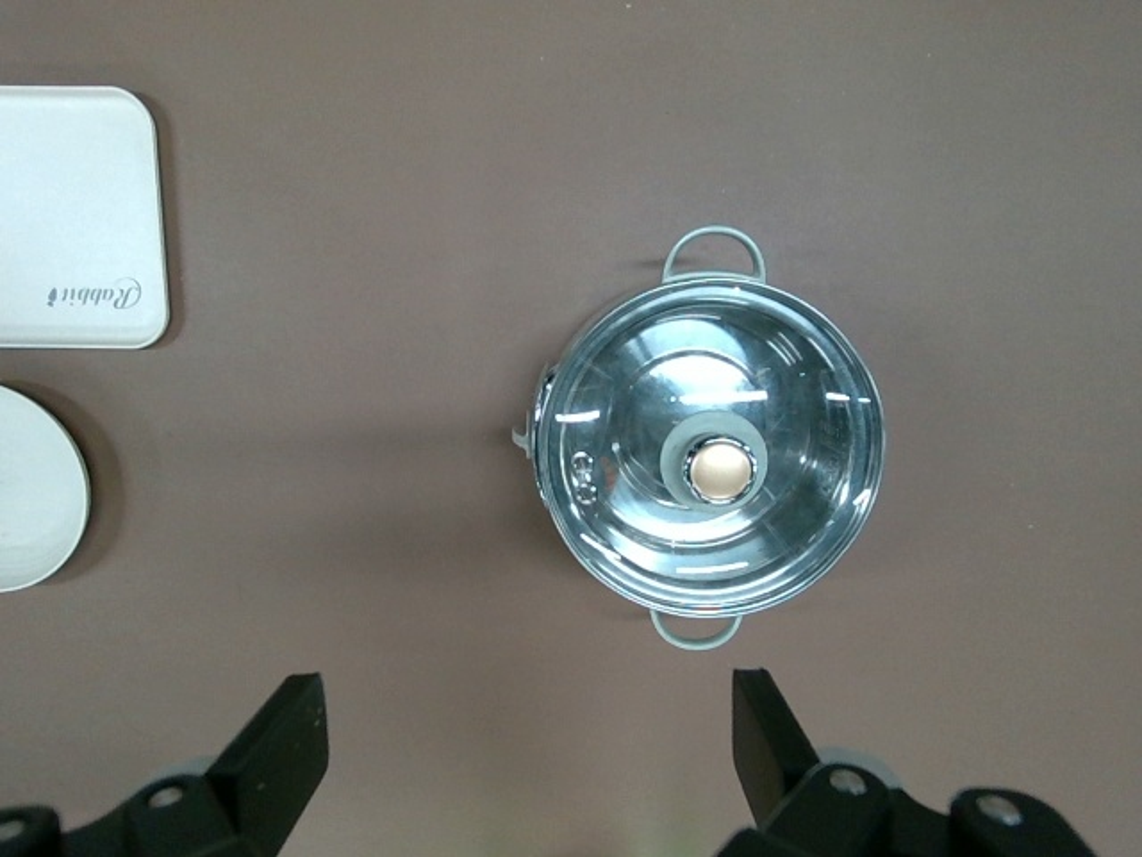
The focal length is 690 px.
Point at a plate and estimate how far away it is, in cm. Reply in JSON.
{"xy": [45, 491], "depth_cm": 63.8}
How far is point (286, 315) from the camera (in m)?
0.612
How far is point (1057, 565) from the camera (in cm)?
61.4
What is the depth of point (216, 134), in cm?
59.1
